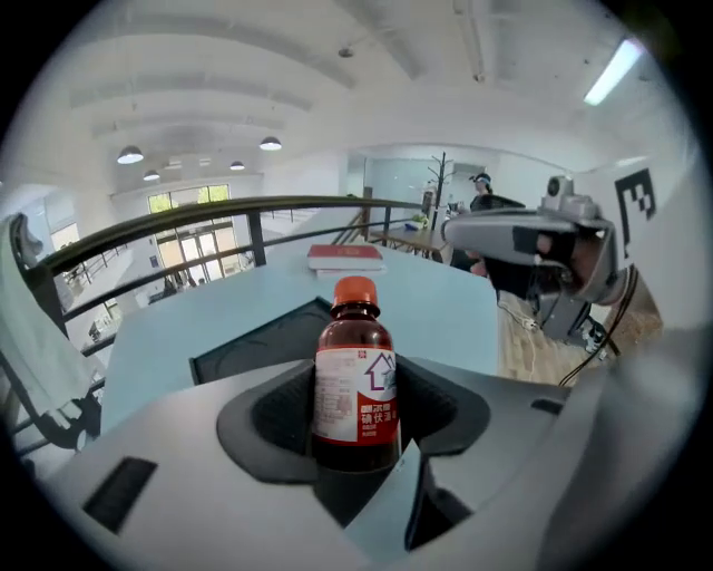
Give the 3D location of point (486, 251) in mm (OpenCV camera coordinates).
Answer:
(102, -23, 111)

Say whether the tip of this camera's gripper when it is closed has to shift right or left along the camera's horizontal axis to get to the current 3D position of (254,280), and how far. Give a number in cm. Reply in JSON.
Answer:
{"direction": "left", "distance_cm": 35.3}

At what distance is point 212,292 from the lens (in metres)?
0.443

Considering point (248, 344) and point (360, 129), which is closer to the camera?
point (248, 344)

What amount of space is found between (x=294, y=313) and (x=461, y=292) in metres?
0.537

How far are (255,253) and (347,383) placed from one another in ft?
2.921

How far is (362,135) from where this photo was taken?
337.6cm

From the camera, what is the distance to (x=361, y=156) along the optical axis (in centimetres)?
477.9

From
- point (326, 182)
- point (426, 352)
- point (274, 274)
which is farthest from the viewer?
point (326, 182)

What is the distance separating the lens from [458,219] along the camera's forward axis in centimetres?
12.1

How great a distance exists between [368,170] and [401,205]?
4145 millimetres

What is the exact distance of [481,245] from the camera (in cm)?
11.2

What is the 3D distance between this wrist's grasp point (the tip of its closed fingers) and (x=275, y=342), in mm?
176

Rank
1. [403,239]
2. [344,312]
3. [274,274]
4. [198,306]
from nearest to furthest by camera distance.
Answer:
[344,312] < [198,306] < [274,274] < [403,239]

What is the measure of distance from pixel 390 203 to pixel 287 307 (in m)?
1.624

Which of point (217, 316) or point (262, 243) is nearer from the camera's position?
point (217, 316)

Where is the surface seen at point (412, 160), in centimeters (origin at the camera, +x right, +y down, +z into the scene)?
(171.8, -362.8, 425.2)

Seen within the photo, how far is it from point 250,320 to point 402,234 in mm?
1411

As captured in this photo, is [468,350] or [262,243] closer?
[468,350]

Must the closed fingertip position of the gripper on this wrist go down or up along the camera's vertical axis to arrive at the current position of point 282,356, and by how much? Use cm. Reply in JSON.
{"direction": "down", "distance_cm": 5.0}

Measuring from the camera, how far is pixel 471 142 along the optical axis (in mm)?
2164

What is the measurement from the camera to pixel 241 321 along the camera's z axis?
1.141ft

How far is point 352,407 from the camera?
7.4cm

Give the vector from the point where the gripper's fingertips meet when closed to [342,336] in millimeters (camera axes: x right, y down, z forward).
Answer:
(-15, -22, -18)

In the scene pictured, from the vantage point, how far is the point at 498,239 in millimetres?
100

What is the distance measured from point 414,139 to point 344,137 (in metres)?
1.893

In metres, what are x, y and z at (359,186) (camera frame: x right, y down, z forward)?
(0.134, -3.192, 5.246)
